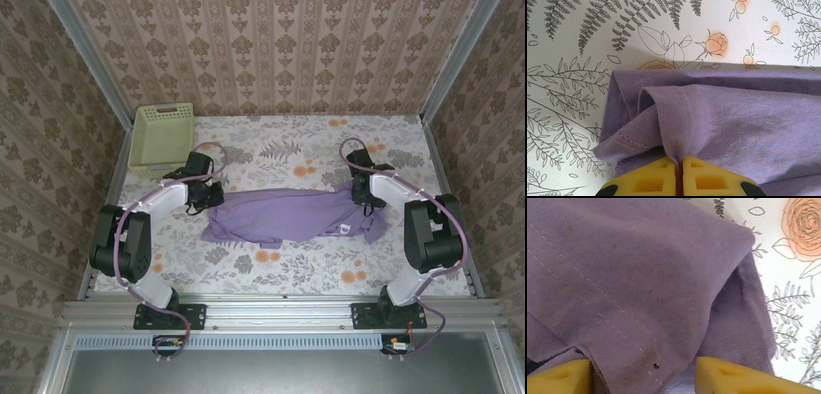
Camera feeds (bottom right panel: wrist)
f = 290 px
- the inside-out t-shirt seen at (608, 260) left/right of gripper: Left
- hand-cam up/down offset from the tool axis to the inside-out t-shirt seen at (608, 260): Up: 27 mm
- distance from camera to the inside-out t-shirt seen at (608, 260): 105 mm
